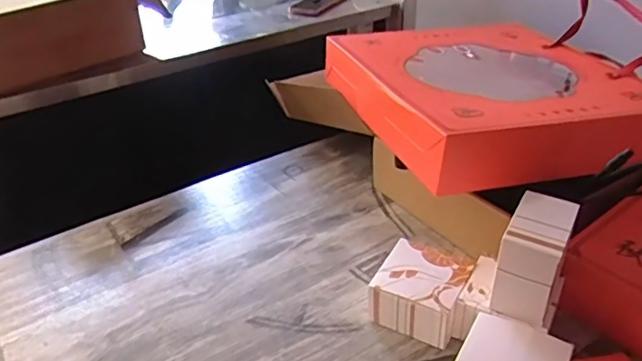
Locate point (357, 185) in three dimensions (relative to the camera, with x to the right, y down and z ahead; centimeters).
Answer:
(5.4, 0.7, 81.6)

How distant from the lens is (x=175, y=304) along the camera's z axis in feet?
2.053

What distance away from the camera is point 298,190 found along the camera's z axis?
81.1cm

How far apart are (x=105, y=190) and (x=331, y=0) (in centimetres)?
73.5

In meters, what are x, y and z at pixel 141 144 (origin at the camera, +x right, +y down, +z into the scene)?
(-0.399, -0.080, 1.230)

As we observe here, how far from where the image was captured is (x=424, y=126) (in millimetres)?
581

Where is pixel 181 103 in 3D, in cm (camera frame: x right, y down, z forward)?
(-30.2, -16.6, 120.0)

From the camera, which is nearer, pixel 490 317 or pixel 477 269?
pixel 490 317

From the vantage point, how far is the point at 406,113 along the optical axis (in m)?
0.615

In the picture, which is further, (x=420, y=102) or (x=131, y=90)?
(x=131, y=90)

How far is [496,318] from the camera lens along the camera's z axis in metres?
0.509

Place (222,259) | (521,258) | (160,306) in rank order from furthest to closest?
(222,259) → (160,306) → (521,258)

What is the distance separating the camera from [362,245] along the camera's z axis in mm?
701

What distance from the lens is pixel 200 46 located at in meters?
2.659

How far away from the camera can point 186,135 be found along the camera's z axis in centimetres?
123.9

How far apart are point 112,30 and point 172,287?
2.070 feet

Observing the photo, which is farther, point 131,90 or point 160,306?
point 131,90

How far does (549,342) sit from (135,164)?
996mm

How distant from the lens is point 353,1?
142.0 cm

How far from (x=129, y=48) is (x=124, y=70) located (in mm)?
50

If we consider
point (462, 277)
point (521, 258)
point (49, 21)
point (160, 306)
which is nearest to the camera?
point (521, 258)

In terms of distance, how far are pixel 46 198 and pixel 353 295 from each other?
0.883m

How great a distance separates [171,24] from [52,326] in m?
2.203
